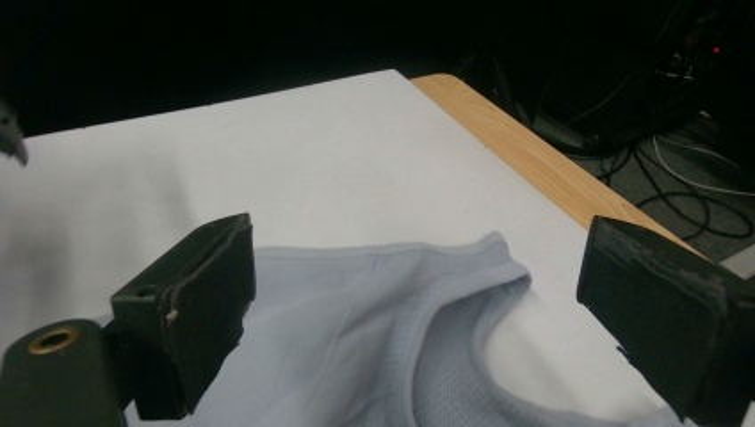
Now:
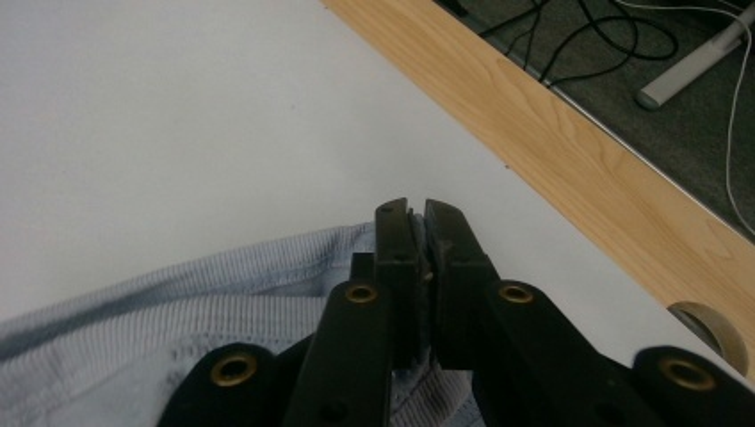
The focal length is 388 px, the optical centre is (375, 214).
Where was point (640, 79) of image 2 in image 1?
[716, 252]
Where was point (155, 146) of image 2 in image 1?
[362, 222]
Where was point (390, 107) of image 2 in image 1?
[544, 224]
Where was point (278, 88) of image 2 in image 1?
[454, 197]
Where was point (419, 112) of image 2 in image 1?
[568, 232]
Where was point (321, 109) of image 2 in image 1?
[488, 217]
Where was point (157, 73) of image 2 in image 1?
[362, 173]
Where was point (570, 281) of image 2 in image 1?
hidden
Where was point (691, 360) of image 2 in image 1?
on the gripper
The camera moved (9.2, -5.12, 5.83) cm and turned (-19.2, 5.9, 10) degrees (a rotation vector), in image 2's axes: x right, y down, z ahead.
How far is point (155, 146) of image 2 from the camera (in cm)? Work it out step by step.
Match in image 1: (362, 222)
Lens distortion: small
Corrected for the turn = (362, 222) rotated by (19.2, -5.9, -10) degrees = (310, 94)
Disparity in x = 310 - 155 = 155 px
Pixels from centre = 310 - 375 = -65 px
Depth = (focal length · move right - pixels from centre · move ahead) / disparity = (388 · 9.2 - (-65) · 5.83) / 155 = (3569.6 - (-378.95)) / 155 = 3948.55 / 155 = 25.5 cm
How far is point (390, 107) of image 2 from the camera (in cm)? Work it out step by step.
Match in image 1: (544, 224)
Lens distortion: small
Corrected for the turn = (544, 224) rotated by (19.2, -5.9, -10) degrees = (494, 65)
Disparity in x = 494 - 390 = 104 px
Pixels from centre = 494 - 375 = 119 px
Depth = (focal length · move right - pixels from centre · move ahead) / disparity = (388 · 9.2 - 119 · 5.83) / 104 = (3569.6 - 693.77) / 104 = 2875.83 / 104 = 27.7 cm
